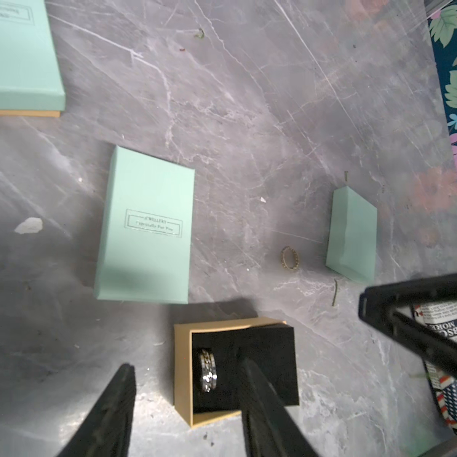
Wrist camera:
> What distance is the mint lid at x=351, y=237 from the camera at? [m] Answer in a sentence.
The mint lid at x=351, y=237 lies at roughly 0.249 m from the camera.
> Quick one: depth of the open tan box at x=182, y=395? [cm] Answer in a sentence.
The z-distance from the camera to the open tan box at x=182, y=395 is 15.3 cm.
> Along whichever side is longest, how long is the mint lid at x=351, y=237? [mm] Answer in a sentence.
A ruler laid along the mint lid at x=351, y=237 would read about 83 mm.
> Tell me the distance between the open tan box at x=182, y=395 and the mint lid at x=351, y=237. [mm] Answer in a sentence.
The 3D distance between the open tan box at x=182, y=395 and the mint lid at x=351, y=237 comes to 206 mm.
